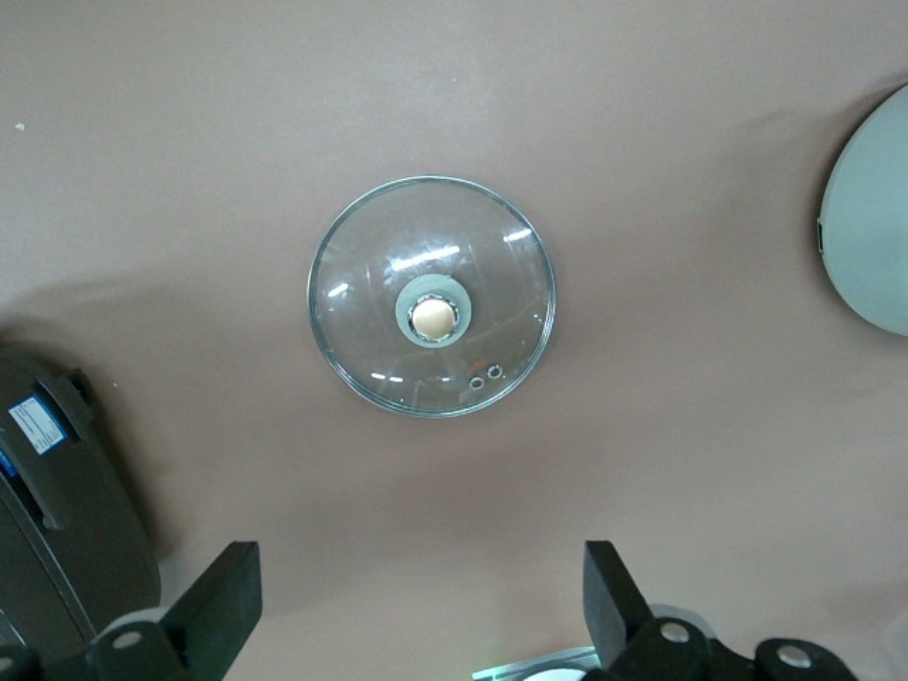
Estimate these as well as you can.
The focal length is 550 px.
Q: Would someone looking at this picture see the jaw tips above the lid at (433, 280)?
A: No.
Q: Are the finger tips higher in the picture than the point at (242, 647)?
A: Yes.
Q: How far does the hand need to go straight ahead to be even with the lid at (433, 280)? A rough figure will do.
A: The lid at (433, 280): 35 cm.
